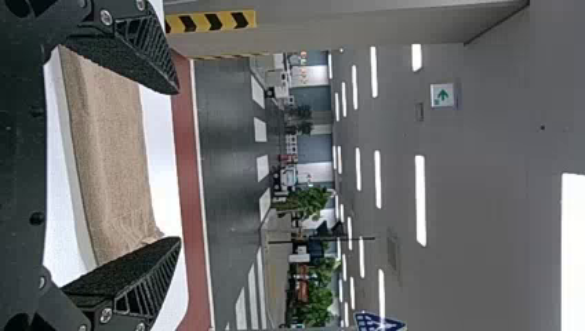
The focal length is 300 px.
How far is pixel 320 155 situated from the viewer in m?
9.780

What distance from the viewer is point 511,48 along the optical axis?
2.251 meters

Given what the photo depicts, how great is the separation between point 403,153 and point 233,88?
9.738 feet

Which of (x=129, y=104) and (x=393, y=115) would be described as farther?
(x=393, y=115)

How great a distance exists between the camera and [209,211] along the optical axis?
3359 mm

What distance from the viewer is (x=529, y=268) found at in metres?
2.209

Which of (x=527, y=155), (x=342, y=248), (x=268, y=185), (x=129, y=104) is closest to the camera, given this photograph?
(x=129, y=104)

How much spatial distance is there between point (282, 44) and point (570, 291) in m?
2.708

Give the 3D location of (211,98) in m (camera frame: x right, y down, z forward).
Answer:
(-1.061, -0.819, 3.734)

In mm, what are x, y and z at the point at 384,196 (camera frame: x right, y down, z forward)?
(1813, 672, 6219)

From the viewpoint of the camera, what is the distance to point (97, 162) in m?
0.395

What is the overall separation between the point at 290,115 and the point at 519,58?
25.515 feet

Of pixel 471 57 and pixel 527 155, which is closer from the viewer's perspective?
pixel 527 155

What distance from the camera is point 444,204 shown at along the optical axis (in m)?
3.535

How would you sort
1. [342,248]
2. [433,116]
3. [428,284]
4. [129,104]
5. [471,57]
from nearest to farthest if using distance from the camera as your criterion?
[129,104] → [471,57] → [433,116] → [428,284] → [342,248]

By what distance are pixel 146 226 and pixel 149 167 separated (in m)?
0.123

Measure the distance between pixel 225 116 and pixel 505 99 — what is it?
3.345m

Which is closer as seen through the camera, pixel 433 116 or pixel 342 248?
pixel 433 116

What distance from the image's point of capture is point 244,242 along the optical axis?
5.086 m

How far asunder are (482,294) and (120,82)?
3445mm

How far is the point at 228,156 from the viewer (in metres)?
4.326

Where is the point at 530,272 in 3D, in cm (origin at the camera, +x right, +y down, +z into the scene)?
(173.2, 80.3, 220.1)

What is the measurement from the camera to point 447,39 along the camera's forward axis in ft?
8.910
